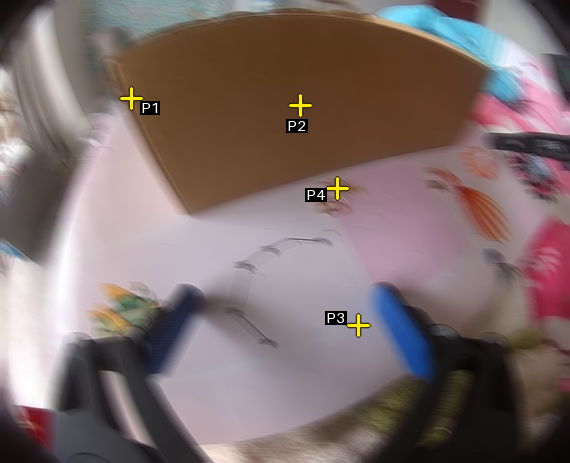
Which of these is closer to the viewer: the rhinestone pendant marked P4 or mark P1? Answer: mark P1
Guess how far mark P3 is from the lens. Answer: 0.105 m
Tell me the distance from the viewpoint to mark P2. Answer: 0.099 m
